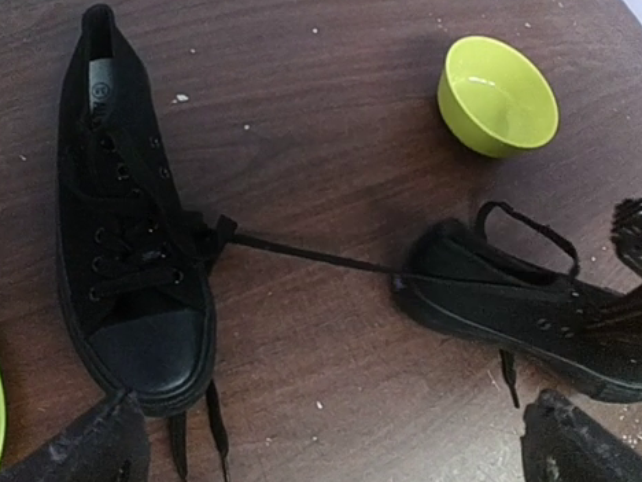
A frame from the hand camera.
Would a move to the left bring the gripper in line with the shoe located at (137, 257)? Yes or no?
Yes
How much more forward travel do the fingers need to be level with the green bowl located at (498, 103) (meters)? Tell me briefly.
0.336 m along the approach axis.
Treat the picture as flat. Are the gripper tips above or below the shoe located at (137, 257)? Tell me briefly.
In the picture, the gripper tips are below the shoe located at (137, 257).
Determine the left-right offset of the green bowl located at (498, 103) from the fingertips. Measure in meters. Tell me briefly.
Maybe 0.150 m to the right.
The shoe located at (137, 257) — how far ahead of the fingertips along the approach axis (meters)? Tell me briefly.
Looks like 0.128 m.
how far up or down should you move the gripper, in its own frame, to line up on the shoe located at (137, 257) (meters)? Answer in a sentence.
Go 0.044 m down.
